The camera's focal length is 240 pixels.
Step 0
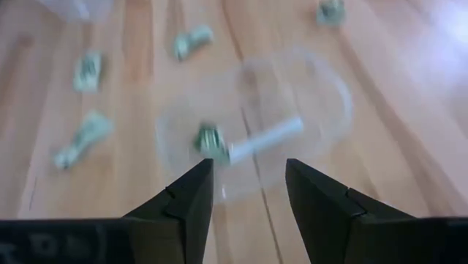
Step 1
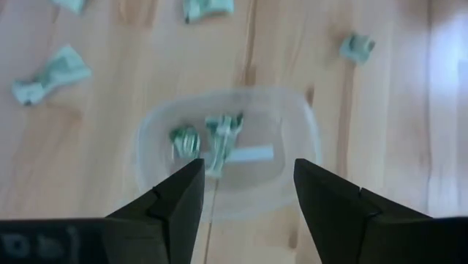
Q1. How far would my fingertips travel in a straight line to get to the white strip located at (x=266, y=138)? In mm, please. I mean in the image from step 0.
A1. 112 millimetres

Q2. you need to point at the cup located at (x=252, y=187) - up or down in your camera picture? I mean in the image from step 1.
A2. down

